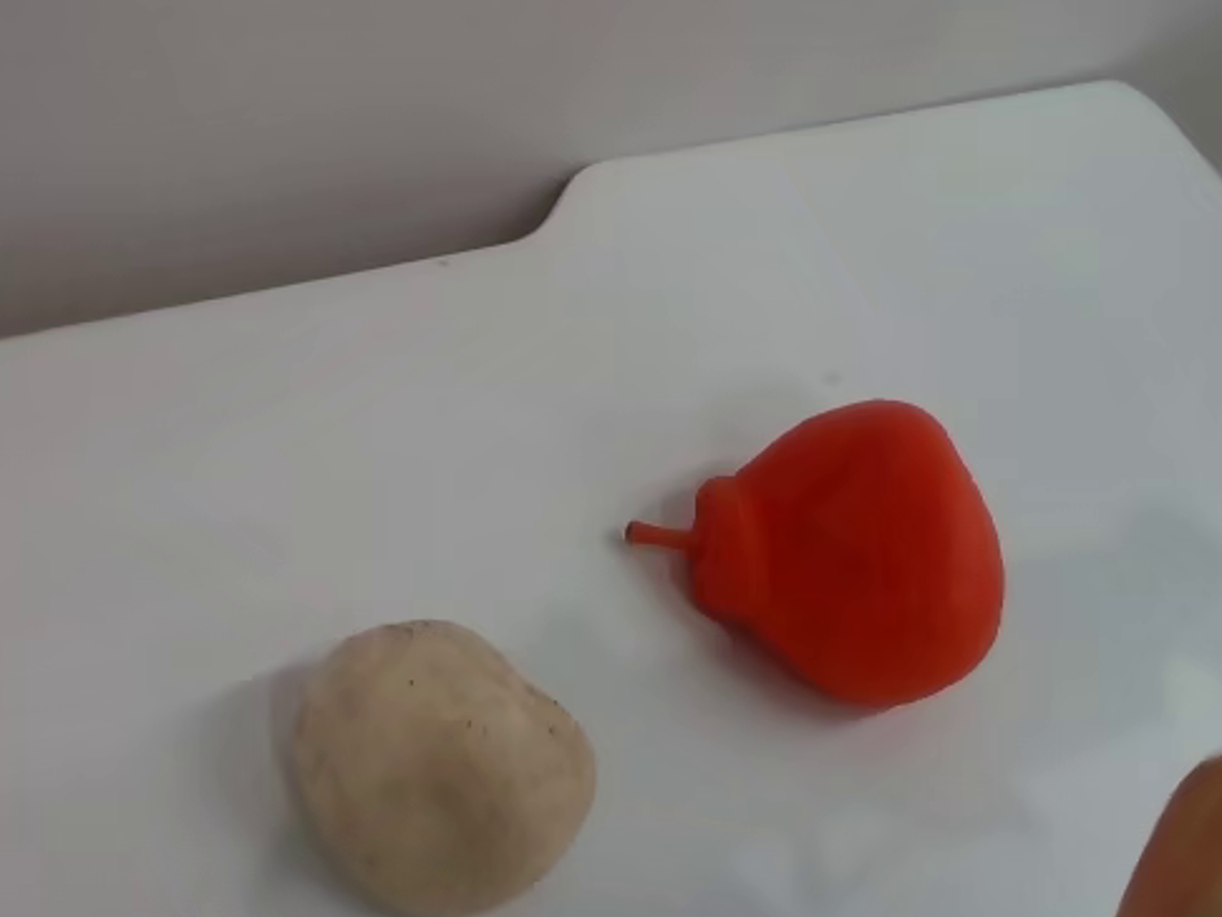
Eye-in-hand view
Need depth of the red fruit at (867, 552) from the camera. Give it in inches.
roughly 15.5 in

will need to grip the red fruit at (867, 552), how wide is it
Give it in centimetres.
roughly 7.5 cm

